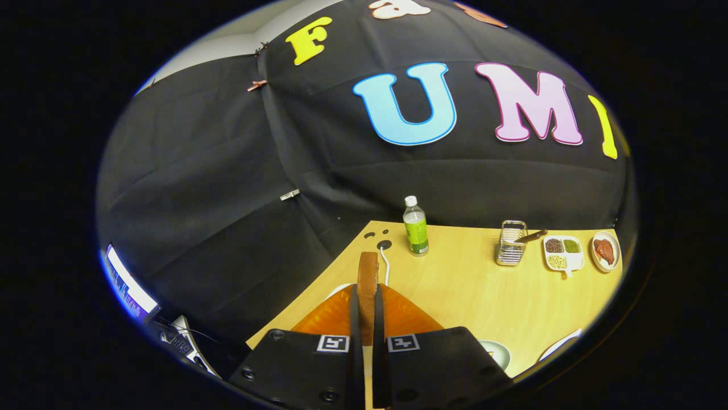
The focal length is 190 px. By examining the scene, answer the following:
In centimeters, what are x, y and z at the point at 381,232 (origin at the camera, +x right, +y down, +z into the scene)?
(4.7, 9.0, 74.3)

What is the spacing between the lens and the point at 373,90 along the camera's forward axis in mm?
508

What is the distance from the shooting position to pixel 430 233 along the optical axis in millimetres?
652

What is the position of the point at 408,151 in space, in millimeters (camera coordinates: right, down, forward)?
(133, -243, 604)

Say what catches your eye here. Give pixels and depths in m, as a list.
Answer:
- orange toaster (406, 316): 0.094 m
- wooden table (483, 290): 0.358 m

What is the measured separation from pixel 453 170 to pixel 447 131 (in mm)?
150

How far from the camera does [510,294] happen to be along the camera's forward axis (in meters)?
0.31

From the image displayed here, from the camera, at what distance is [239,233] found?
649mm

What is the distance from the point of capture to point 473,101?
0.39m

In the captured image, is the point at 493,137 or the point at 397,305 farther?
the point at 493,137

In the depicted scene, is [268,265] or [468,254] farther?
[268,265]

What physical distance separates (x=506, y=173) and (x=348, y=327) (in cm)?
62.9

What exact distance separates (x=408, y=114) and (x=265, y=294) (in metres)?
1.05

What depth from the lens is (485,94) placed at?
0.35m

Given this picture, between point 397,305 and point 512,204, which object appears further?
point 512,204

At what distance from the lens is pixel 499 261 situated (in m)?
0.41

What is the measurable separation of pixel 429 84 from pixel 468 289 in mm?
669

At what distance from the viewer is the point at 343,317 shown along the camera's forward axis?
3.68 inches
